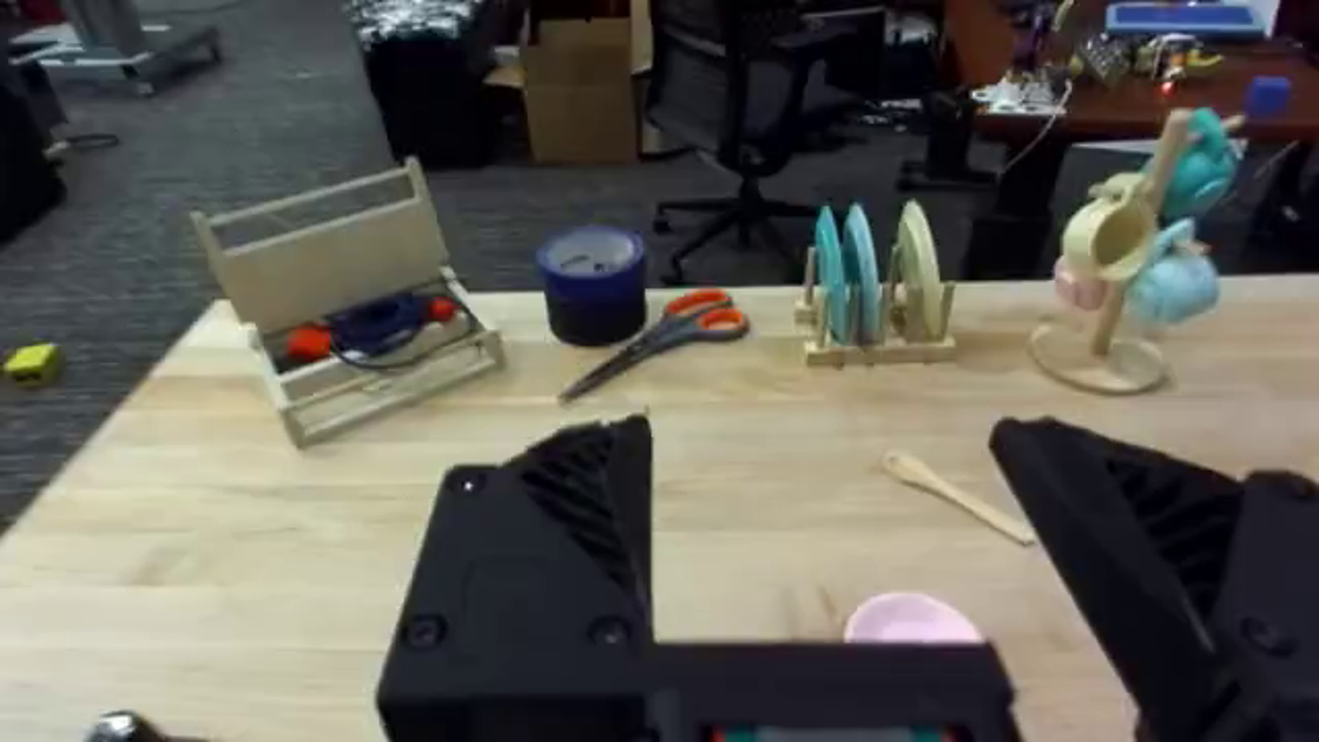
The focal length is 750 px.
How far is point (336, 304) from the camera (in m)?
0.664
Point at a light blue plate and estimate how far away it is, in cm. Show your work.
Pixel: (858, 246)
Edge pixels: (854, 205), (873, 343)
Apparent span = sqrt((873 - 854)^2 + (343 - 205)^2) = 139 px
Real span: about 11.5 cm
Depth = focal length * real span / apparent span = 750 * 11.5 / 139 = 62.1 cm
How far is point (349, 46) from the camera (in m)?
4.974
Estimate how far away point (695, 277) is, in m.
2.434
